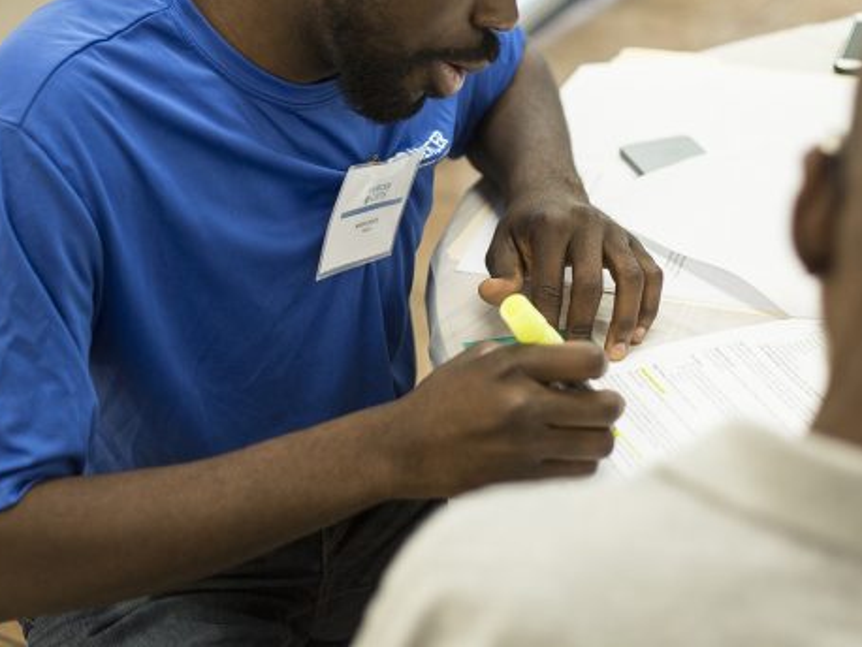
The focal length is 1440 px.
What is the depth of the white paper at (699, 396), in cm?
127.7
